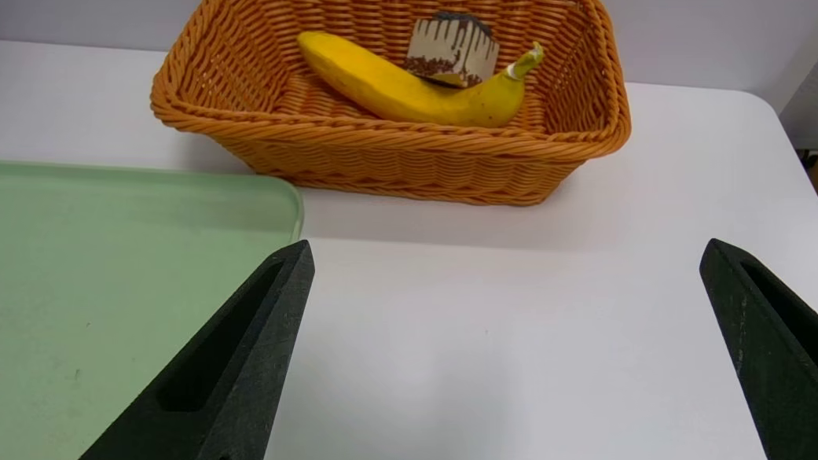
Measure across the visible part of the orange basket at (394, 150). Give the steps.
True size: about 29.0 cm
Opposite edges: (150, 99), (627, 99)
Size in the image = 627 - 150 = 477 px
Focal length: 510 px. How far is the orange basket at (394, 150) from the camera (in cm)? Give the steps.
Distance from the camera = focal length * true size / size in the image = 510 * 29.0 / 477 = 31.0 cm
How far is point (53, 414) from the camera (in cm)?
27.3
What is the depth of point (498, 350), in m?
0.316
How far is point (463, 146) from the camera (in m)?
0.298
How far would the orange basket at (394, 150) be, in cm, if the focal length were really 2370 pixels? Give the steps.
Distance from the camera = focal length * true size / size in the image = 2370 * 29.0 / 477 = 144.1 cm
